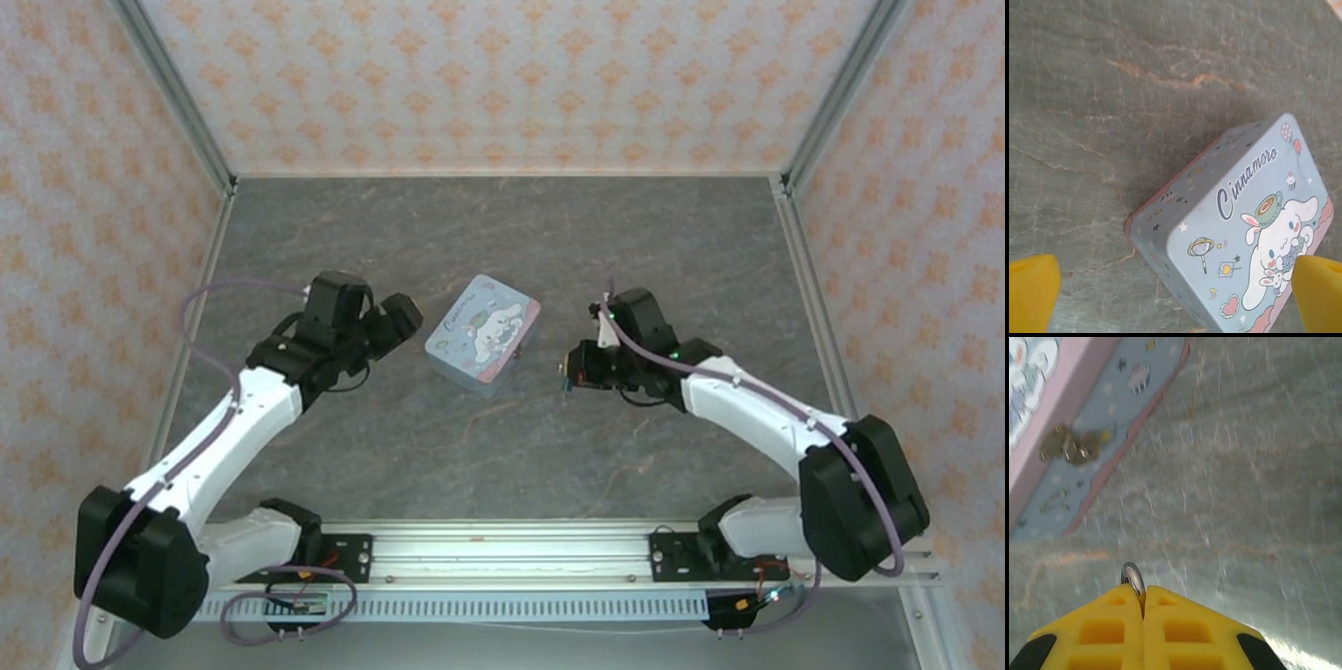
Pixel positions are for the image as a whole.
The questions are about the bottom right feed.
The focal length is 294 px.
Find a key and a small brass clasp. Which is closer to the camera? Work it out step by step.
Key: pixel (1133, 577), depth: about 9.5 cm
Small brass clasp: pixel (1071, 446), depth: about 15.7 cm
Depths: 9.5 < 15.7
Answer: key
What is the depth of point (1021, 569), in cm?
26.0
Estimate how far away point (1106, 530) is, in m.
0.21
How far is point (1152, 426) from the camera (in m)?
0.19
